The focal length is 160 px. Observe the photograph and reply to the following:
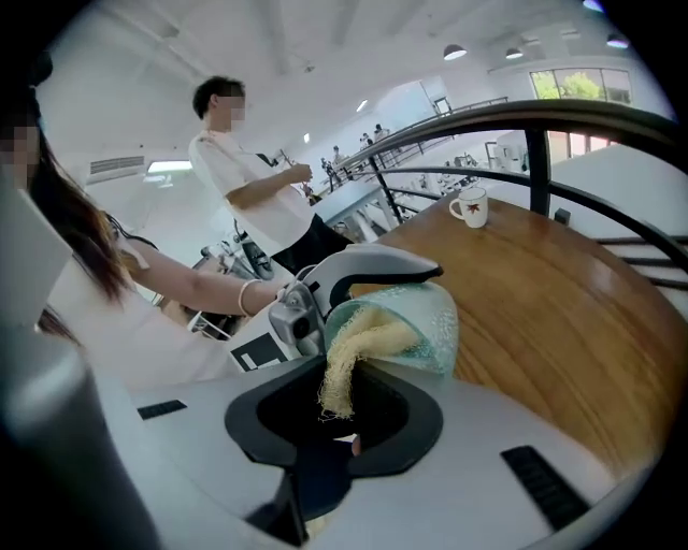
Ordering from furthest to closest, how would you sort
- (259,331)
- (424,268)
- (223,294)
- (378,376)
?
1. (223,294)
2. (259,331)
3. (424,268)
4. (378,376)

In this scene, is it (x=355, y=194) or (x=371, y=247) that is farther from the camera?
(x=355, y=194)

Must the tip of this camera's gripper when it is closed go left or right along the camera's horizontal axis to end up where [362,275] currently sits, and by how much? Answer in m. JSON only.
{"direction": "right", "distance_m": 0.024}

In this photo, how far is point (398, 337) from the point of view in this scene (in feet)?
0.308

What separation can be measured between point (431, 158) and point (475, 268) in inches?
151.92

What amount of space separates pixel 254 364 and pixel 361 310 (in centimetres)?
11.9

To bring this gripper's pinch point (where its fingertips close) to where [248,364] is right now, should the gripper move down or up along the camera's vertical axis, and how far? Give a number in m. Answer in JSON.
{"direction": "down", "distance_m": 0.032}

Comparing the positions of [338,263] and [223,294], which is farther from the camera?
[223,294]

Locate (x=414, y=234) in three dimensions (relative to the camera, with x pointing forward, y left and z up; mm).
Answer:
(511, -250, 137)

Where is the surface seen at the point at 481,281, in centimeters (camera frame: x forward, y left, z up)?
(27.9, -29.6, -1.4)

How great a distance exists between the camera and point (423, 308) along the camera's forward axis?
8.3 cm

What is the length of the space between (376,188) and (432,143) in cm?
319.2

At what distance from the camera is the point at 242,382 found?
2.37 inches

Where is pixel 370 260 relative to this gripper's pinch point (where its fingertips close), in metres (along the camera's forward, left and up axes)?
(0.011, -0.029, 0.064)

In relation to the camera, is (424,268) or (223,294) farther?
(223,294)

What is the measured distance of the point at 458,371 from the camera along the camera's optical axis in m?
0.204

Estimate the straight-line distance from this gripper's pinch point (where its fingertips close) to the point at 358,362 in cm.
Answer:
2.5

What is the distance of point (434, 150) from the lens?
271.2cm

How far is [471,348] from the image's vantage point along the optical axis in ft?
0.708

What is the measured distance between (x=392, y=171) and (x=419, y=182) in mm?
2379

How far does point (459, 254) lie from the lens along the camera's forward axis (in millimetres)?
357

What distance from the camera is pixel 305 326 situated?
0.134 m

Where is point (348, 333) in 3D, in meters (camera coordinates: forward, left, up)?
(0.099, -0.005, -0.037)

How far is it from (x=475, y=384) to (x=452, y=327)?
0.216m

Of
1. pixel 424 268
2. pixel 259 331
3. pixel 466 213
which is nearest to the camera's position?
pixel 424 268

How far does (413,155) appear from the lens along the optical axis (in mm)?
2877

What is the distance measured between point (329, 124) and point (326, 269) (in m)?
4.261
